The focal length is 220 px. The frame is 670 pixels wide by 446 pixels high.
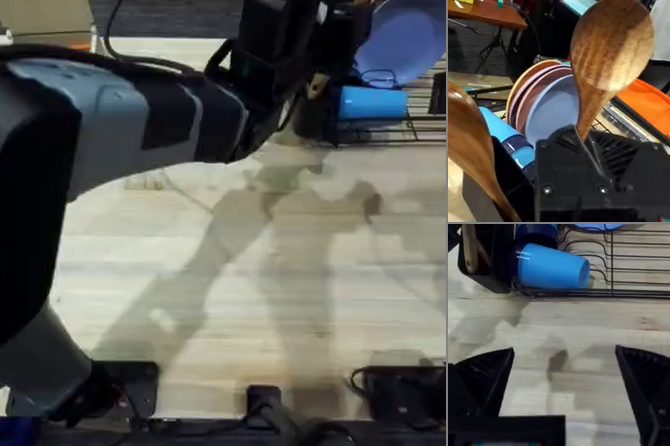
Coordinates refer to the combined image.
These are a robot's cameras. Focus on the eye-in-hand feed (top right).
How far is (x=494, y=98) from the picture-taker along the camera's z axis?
74.55 inches

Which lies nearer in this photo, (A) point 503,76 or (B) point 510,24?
(B) point 510,24

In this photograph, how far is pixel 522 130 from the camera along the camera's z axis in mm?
389

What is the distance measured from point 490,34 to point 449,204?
304.5 cm

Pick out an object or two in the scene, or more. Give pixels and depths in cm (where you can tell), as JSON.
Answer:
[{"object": "black utensil caddy", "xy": [477, 200], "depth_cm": 26.9}, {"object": "wooden spoon", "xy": [609, 55]}]

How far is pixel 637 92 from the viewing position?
2.244 ft

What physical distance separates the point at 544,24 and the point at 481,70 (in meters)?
0.766

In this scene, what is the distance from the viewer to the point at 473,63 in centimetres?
229.1

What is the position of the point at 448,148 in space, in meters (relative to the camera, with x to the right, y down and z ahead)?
(-0.101, 0.034, 0.195)

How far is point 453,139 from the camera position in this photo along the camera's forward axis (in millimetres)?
188

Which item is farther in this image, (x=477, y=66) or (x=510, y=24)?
(x=477, y=66)

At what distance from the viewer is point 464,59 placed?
2.288m

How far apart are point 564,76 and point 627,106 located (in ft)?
1.099

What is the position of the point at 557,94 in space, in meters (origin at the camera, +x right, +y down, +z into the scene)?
(-0.004, -0.032, 0.432)

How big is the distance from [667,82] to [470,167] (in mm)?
2415

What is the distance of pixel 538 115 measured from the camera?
0.416 metres

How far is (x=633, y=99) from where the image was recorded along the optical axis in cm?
68.2

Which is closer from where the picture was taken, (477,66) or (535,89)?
(535,89)
